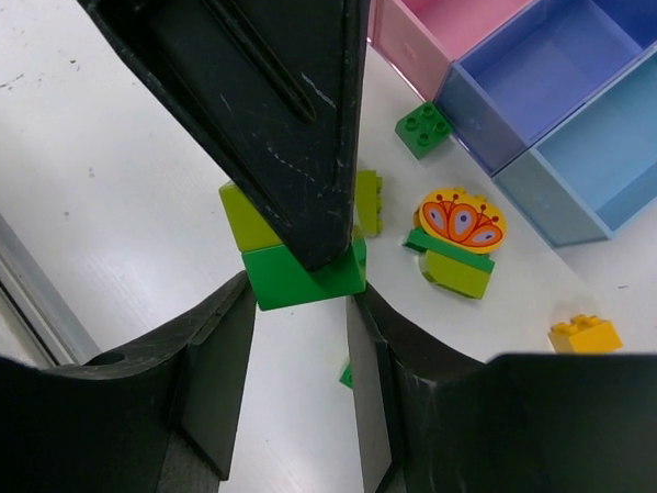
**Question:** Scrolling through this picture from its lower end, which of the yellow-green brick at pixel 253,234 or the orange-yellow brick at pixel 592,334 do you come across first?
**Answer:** the orange-yellow brick

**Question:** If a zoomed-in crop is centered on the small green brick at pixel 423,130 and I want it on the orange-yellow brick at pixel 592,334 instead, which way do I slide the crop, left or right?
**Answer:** right

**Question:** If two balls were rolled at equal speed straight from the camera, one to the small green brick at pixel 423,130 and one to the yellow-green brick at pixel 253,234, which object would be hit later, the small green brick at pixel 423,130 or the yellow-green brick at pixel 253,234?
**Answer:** the small green brick

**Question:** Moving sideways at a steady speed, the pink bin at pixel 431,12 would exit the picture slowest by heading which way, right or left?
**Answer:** left

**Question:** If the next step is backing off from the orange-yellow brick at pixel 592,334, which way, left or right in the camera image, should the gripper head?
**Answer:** left

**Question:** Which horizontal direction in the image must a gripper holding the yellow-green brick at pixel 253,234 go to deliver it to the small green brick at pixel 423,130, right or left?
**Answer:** right

